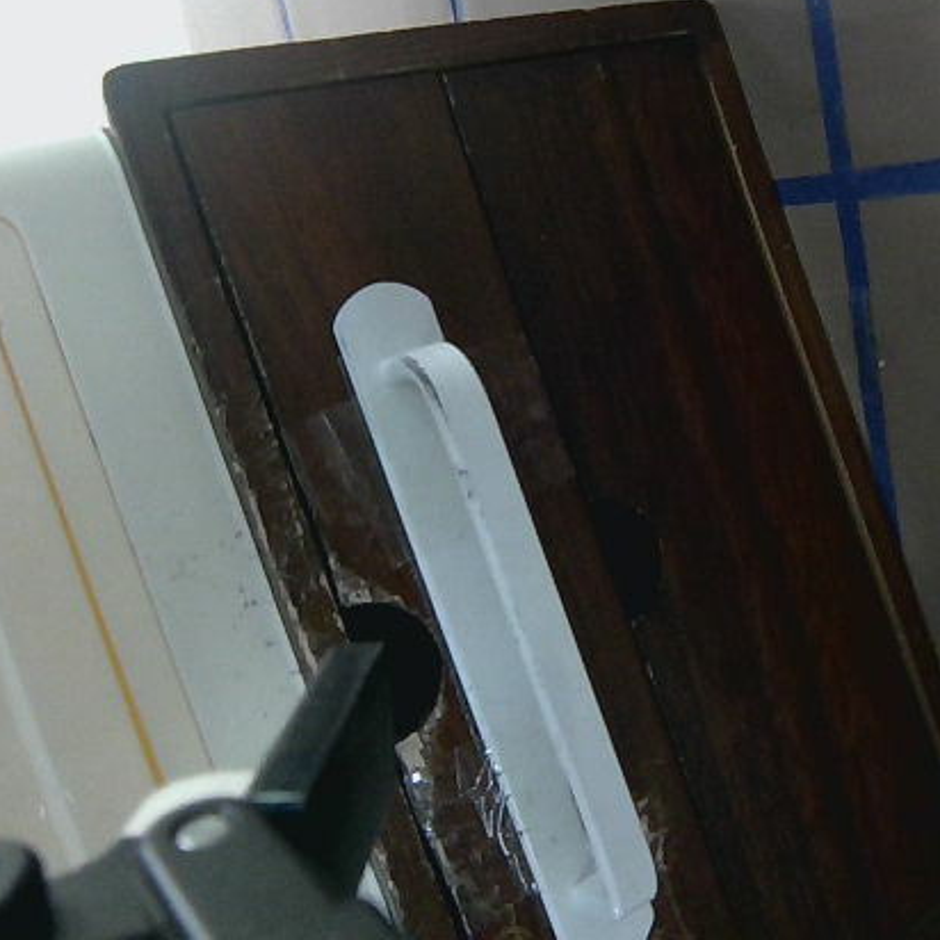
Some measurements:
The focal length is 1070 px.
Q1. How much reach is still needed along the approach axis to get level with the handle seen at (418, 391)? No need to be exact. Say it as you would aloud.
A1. thirteen centimetres

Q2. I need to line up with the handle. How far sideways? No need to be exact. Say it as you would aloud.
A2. left seven centimetres

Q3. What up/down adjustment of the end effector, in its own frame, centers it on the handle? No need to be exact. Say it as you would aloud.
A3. up one centimetre

